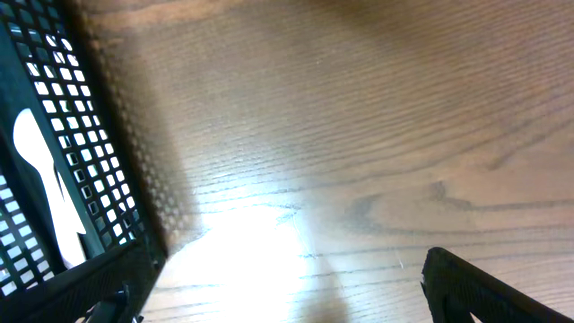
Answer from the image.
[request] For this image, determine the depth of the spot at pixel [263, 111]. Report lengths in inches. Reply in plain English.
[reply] I'd estimate 10.0 inches.
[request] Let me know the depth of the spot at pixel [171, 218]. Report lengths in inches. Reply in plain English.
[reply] Looks like 11.0 inches.
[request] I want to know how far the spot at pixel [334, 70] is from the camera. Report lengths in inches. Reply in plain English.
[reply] It's roughly 9.6 inches from the lens.
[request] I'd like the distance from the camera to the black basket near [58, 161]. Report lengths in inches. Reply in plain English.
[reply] Looks like 7.1 inches.
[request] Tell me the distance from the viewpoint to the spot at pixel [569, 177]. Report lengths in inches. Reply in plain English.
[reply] About 10.0 inches from the camera.
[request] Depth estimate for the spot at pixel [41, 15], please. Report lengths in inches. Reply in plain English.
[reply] Looks like 8.2 inches.
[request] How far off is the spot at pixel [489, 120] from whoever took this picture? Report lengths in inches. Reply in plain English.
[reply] 9.7 inches, roughly.
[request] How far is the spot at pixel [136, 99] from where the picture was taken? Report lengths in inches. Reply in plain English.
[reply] That's 10.1 inches.
